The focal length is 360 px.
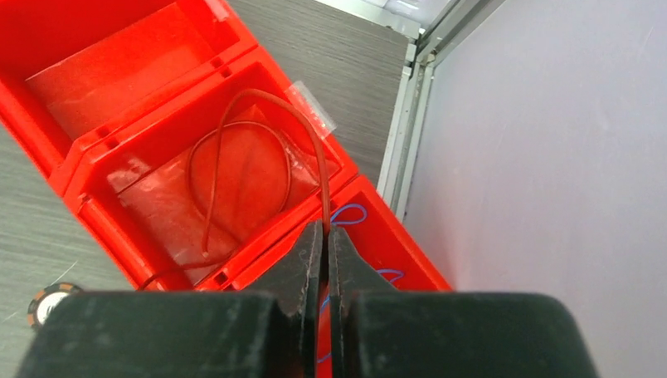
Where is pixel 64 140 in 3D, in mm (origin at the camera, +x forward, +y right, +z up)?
(278, -212, 38)

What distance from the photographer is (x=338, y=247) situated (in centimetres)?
11.1

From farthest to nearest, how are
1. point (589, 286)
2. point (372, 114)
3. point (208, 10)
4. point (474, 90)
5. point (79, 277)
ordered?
point (372, 114)
point (474, 90)
point (79, 277)
point (208, 10)
point (589, 286)

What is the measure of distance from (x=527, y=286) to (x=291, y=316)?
20.5cm

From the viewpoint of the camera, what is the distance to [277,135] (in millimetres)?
332

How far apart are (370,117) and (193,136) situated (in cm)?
17.1

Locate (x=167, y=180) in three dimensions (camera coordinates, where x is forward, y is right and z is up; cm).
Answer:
(30.7, -14.2, 0.7)

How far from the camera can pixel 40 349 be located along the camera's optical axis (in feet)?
0.101

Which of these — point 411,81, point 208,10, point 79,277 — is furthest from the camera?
point 411,81

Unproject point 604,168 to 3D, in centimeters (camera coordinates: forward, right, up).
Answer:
(17.9, 13.6, 1.0)

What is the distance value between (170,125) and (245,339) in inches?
9.91

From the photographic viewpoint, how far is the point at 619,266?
159 mm

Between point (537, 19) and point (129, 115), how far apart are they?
0.974ft

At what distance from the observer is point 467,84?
1.120 ft

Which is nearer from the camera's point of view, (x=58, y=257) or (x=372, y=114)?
(x=58, y=257)

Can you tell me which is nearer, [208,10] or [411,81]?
[208,10]

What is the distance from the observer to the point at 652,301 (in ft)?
0.469

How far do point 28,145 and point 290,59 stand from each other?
0.741 feet

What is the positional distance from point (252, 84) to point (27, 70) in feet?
0.600

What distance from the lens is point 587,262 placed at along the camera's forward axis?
0.174 m

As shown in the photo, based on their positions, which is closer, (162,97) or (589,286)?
(589,286)

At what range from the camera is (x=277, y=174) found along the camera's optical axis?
33.0 centimetres

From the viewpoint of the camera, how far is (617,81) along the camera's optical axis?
18.5 cm
